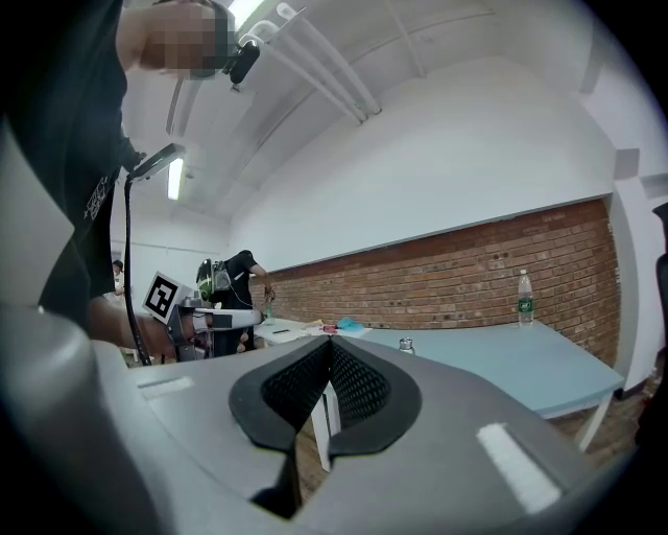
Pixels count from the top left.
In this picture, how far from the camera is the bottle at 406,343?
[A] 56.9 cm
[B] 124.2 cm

[A]

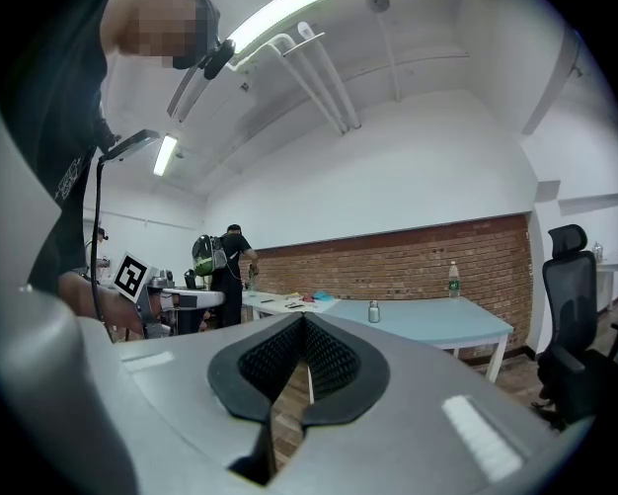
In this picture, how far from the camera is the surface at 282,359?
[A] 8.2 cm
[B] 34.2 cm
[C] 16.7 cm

[A]

